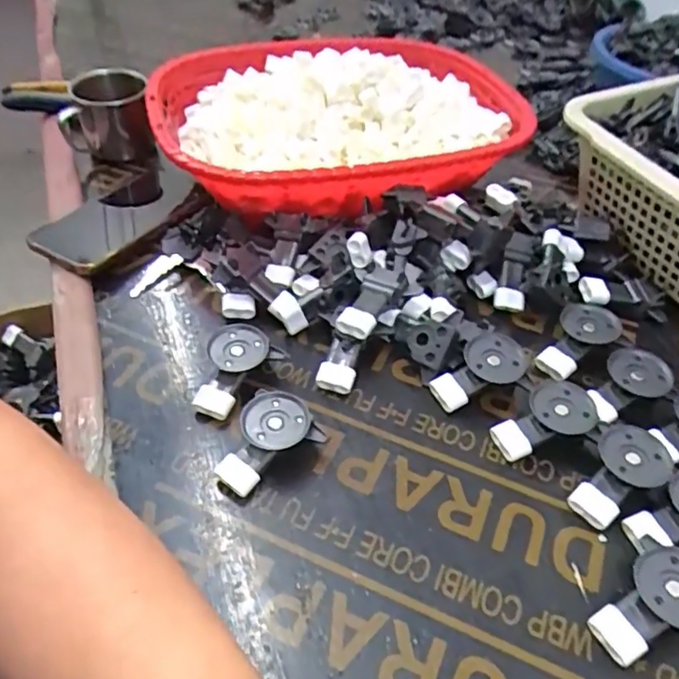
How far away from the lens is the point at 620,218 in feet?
1.726

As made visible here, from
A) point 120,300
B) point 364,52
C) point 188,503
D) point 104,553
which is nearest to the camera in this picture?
point 104,553

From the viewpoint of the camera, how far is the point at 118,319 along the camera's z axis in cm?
47.5

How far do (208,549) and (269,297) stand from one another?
0.657ft

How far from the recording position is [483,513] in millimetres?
372

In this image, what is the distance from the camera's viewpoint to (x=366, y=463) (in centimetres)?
39.4

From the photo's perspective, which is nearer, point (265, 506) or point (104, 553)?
point (104, 553)

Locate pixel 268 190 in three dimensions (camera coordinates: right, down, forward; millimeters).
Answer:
(-57, -120, 480)

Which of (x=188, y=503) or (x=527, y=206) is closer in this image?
(x=188, y=503)

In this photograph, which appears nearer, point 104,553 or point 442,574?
point 104,553

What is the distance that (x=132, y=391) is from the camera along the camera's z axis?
423 millimetres

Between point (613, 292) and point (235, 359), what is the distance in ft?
1.036

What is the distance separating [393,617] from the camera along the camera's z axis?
0.326m

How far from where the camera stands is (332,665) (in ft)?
1.014

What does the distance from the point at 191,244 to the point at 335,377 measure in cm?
18.7

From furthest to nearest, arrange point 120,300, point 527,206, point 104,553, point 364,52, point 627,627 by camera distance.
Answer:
point 364,52 > point 527,206 > point 120,300 > point 627,627 > point 104,553

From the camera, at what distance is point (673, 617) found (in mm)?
311

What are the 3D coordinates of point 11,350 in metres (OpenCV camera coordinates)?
(-0.397, 0.014, 0.722)

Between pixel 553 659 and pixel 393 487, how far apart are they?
4.99 inches

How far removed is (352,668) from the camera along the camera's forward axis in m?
0.309

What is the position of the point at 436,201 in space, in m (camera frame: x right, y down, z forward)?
(0.085, -0.121, 0.521)

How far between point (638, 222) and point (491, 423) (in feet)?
0.764

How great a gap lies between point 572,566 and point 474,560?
57mm
